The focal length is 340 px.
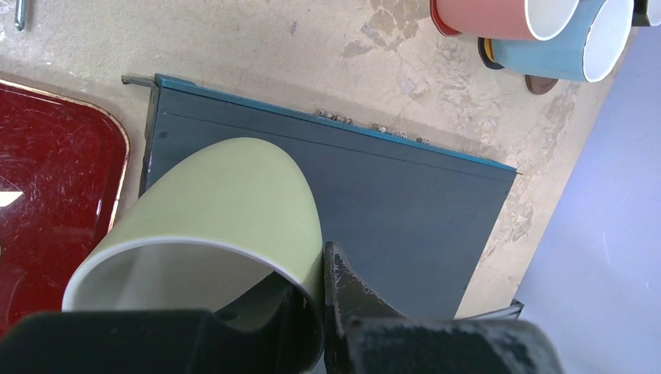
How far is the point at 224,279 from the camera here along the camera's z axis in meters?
0.152

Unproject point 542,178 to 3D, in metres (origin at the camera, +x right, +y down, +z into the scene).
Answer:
(0.371, -0.020, 0.595)

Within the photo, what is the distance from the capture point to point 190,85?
0.217 meters

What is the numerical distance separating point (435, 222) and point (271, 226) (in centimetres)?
32.9

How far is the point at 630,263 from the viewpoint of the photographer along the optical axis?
0.586 metres

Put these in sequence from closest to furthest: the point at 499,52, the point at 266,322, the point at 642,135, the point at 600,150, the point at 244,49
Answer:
the point at 266,322, the point at 244,49, the point at 499,52, the point at 642,135, the point at 600,150

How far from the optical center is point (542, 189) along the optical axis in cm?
61.0

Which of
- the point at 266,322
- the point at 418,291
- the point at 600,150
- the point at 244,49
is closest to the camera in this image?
the point at 266,322

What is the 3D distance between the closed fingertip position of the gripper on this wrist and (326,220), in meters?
0.165

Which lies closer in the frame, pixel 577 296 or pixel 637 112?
pixel 637 112

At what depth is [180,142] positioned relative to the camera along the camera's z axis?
22.2cm

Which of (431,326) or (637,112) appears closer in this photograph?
(431,326)

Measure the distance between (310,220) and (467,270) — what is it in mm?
422

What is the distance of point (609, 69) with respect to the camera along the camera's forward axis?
1.123 ft

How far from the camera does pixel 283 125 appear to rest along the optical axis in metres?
0.256

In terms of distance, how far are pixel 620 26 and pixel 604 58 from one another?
31mm

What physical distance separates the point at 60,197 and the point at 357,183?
0.229 m

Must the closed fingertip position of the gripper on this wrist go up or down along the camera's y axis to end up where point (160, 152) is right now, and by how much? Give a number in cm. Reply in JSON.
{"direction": "up", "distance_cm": 5.0}

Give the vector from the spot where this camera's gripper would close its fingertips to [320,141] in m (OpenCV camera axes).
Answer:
(-0.004, -0.065, 0.130)

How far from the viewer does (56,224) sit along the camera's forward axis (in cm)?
23.5

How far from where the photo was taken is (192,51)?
24.4 centimetres

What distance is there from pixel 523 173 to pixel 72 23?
59.3 centimetres

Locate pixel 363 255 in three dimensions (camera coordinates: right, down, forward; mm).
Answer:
(30, 69, 357)

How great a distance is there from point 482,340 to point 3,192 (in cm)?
29.2

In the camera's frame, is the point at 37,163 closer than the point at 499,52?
Yes

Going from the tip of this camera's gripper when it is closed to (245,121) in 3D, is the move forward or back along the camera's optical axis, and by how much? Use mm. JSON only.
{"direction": "forward", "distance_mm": 91}

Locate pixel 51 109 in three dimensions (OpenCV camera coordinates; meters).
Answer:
(-0.182, -0.052, 0.211)
